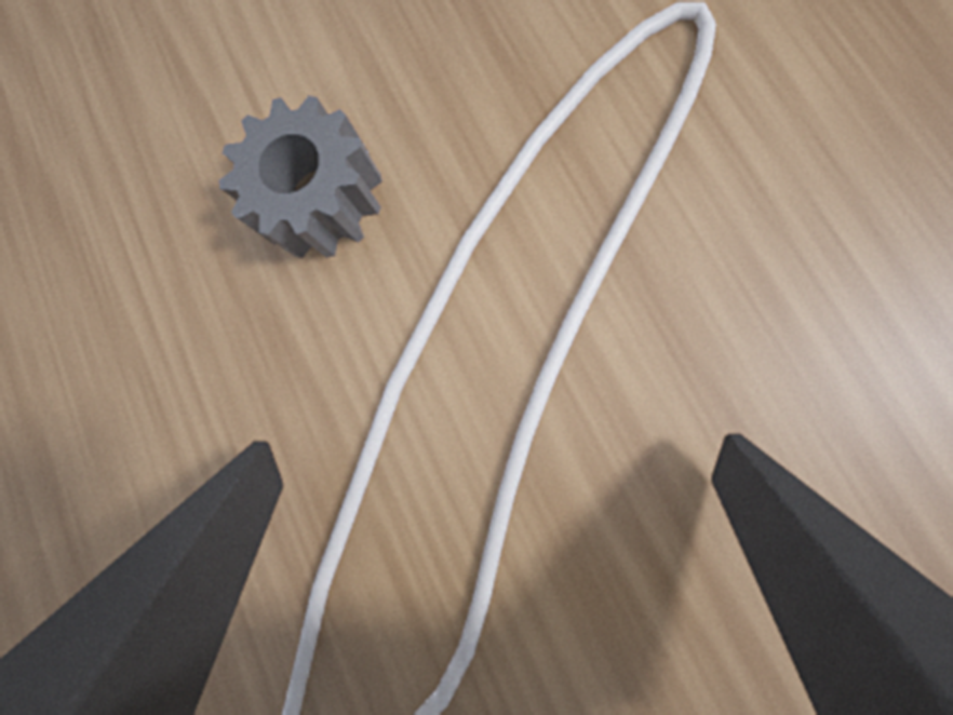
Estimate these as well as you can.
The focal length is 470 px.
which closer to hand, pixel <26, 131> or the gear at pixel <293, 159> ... The gear at pixel <293, 159>
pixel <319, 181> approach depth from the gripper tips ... 4.4cm
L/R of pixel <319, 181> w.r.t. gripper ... Left
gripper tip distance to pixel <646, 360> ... 4.7cm
